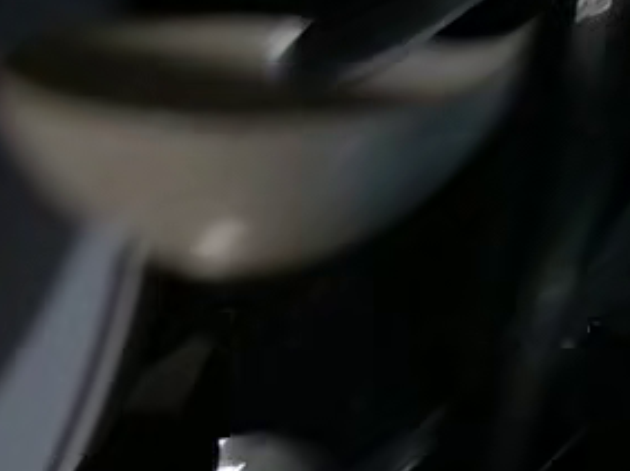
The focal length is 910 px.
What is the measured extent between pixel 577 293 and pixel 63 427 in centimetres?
12.5

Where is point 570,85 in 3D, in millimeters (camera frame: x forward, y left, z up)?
(94, -26, 15)

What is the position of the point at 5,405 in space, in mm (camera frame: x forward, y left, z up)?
(199, 68, -37)

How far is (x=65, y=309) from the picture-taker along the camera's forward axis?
0.636 ft

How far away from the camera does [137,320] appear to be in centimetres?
18.1

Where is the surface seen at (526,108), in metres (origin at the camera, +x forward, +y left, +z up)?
(0.099, -0.023, 0.014)

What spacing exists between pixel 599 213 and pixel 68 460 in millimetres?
128

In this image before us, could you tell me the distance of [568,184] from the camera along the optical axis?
9.5cm

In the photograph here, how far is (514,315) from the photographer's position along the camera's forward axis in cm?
9.6

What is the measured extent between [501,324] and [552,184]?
0.016 meters

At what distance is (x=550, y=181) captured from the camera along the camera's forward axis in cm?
9.6

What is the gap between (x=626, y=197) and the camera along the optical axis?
9.9cm

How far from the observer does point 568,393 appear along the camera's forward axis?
94 mm

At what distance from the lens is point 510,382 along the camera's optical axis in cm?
9.5

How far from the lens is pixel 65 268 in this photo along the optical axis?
19.7 centimetres
